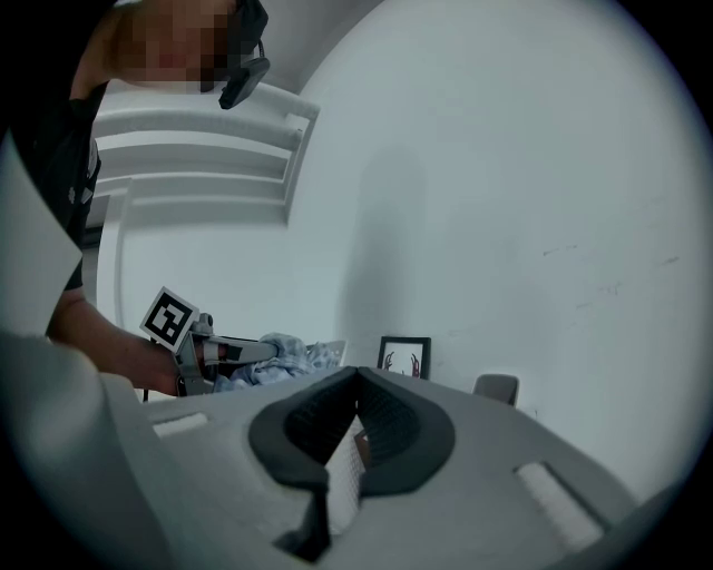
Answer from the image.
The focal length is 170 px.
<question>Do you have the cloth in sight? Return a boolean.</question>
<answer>True</answer>
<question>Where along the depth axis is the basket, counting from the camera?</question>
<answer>I don't see the basket anywhere in the frame.</answer>
